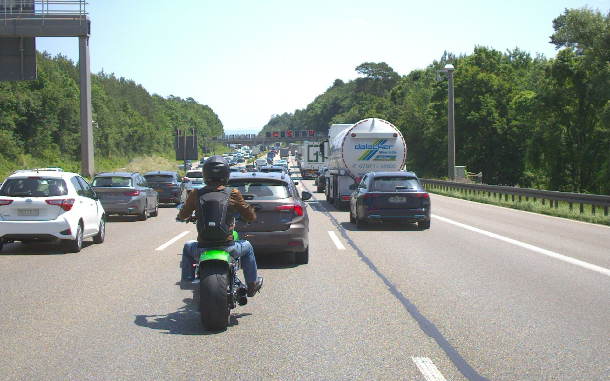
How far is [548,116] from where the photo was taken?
2885 inches

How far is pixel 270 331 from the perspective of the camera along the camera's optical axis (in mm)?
10407

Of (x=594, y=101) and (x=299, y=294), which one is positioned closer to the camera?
(x=299, y=294)

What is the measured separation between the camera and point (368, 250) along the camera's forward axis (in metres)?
20.6

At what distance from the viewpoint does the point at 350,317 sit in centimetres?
1152

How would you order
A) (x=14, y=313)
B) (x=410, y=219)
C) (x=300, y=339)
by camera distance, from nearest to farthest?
(x=300, y=339)
(x=14, y=313)
(x=410, y=219)

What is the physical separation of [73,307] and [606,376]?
632 centimetres

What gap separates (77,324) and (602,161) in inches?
2538

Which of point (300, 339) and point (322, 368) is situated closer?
point (322, 368)

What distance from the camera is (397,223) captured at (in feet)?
89.9

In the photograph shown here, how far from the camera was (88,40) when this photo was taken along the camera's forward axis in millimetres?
43757

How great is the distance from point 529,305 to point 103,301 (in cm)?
493

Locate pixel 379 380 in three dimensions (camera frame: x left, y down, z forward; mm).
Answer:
(-565, 1419, 8007)

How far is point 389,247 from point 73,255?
6.14m

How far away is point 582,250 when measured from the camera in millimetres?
20790

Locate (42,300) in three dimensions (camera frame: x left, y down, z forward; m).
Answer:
(3.06, 1.33, 12.81)

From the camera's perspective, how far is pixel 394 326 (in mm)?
10814

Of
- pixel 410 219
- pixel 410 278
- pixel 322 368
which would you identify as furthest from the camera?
pixel 410 219

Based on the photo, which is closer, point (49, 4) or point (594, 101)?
point (49, 4)

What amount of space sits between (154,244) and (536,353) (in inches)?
540

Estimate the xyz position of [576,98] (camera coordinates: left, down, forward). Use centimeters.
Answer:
(-1891, -604, 7526)

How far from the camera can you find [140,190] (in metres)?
31.5

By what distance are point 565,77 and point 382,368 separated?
69586 mm
